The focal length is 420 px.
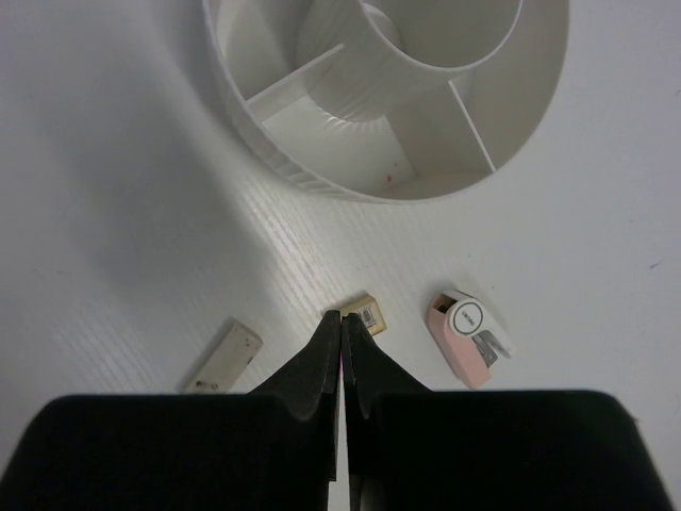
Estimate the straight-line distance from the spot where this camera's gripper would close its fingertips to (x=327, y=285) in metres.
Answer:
0.110

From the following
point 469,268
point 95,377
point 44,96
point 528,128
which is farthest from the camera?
point 469,268

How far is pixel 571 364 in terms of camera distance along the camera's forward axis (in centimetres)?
32.4

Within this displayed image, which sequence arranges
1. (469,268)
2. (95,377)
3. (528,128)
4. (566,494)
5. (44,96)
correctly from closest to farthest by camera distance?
(566,494), (528,128), (44,96), (95,377), (469,268)

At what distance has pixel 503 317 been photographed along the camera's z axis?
299mm

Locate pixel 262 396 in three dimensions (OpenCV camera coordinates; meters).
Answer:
(-0.007, 0.011, 0.034)

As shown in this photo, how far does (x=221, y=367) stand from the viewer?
0.774 feet

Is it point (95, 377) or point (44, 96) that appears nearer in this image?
point (44, 96)

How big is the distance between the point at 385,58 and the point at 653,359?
0.354m

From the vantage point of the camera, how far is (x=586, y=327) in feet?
1.059

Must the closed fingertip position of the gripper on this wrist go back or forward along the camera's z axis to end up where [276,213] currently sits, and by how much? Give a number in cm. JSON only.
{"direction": "forward", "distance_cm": 9.4}

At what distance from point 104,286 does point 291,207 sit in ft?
0.358

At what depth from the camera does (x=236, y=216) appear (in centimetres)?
23.7

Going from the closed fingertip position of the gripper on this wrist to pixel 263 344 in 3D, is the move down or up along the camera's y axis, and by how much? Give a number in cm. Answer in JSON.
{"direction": "down", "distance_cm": 2.9}

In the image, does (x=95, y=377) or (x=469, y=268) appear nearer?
(x=95, y=377)

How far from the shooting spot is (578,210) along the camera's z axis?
305mm

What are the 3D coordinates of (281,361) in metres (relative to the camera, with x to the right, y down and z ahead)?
(-0.041, 0.061, 0.256)

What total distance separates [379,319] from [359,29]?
0.166 meters

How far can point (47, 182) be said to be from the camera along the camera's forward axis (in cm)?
20.8

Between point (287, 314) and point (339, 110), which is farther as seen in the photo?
point (287, 314)

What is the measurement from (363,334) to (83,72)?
198 millimetres

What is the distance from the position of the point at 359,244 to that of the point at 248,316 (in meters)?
0.080

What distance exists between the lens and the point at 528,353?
12.18 inches

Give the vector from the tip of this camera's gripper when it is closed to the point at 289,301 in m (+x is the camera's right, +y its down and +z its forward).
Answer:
(-0.032, 0.003, 0.103)

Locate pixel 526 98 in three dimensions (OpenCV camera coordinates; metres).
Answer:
(0.078, -0.071, 0.181)

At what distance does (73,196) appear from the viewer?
8.35 inches

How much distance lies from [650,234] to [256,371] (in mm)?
317
